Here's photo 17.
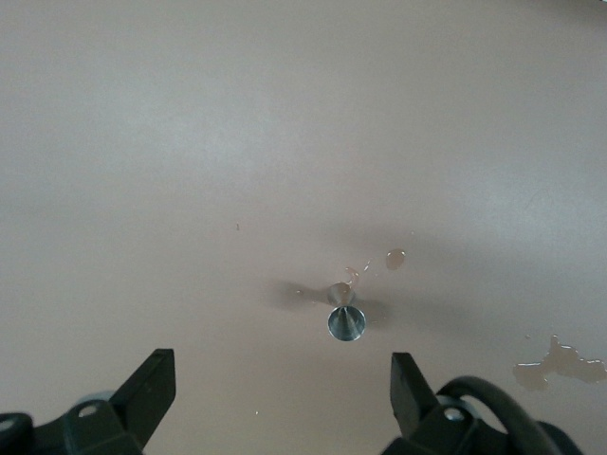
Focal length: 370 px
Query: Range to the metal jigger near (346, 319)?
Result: 47.9 centimetres
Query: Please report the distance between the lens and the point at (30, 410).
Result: 61.9 centimetres
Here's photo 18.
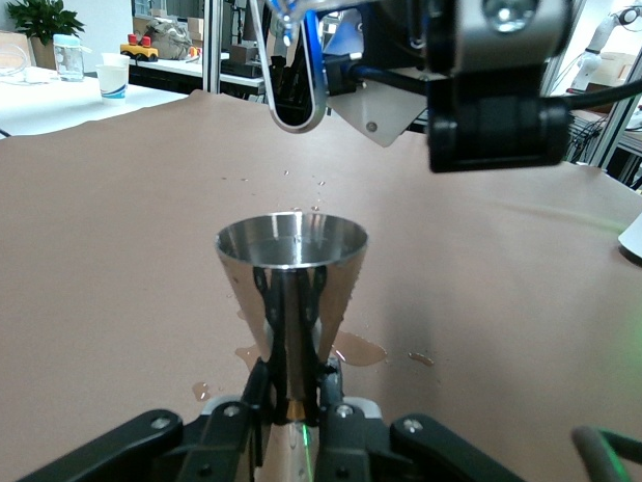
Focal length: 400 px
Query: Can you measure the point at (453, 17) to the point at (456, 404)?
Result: 25.0 centimetres
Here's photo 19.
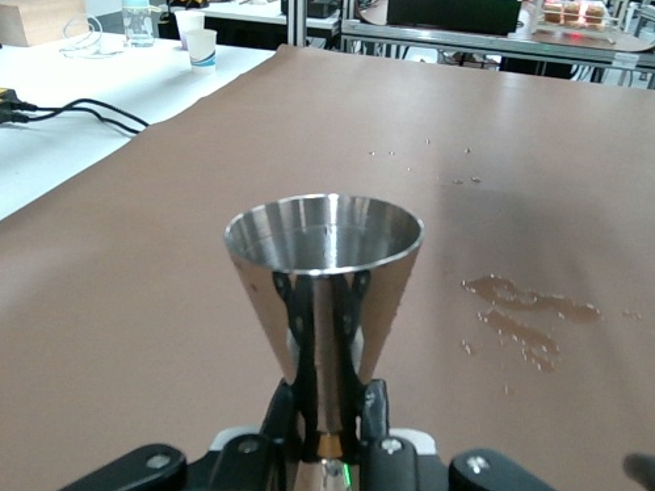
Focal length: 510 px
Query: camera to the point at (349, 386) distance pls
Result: 12.9 centimetres
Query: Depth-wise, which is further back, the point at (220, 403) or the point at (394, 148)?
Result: The point at (394, 148)
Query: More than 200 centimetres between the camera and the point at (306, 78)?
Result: No
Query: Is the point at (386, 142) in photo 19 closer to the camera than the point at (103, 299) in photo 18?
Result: No
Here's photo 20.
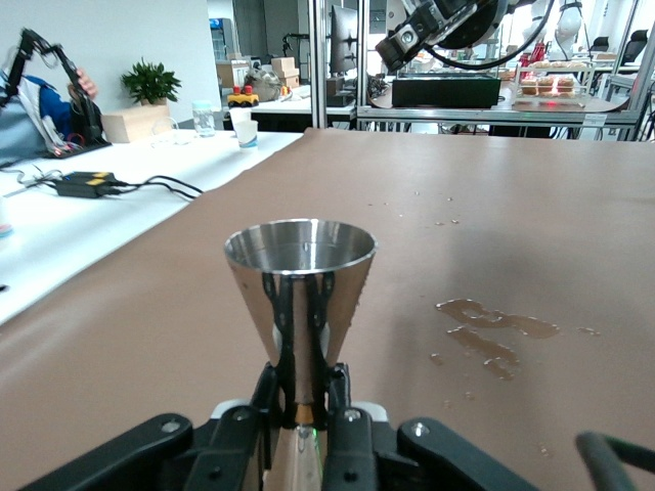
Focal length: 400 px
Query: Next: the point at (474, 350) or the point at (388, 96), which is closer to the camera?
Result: The point at (474, 350)
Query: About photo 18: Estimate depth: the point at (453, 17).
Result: 12.8 centimetres
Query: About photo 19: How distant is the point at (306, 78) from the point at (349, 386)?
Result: 105.6 centimetres
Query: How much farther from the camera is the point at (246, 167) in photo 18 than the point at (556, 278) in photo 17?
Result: 11.4 centimetres
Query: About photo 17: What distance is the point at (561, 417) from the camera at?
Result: 59.4 centimetres
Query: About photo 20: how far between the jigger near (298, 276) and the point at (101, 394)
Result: 32.9 centimetres
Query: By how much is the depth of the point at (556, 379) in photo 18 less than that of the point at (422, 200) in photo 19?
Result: 30.3 centimetres
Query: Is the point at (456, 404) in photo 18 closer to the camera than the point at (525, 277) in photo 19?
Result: Yes
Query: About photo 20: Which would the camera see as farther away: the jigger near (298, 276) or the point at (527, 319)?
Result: The point at (527, 319)
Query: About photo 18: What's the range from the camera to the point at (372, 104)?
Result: 22.9 centimetres
